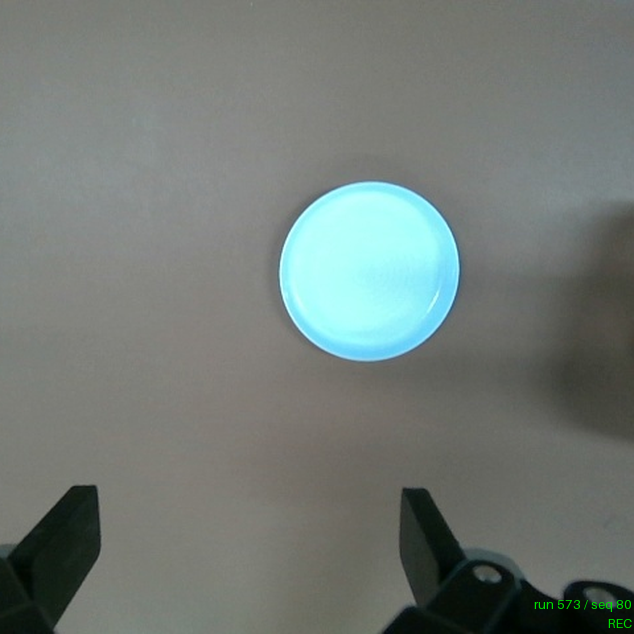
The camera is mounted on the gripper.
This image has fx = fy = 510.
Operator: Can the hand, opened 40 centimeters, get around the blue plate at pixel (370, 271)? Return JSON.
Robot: {"answer": true}
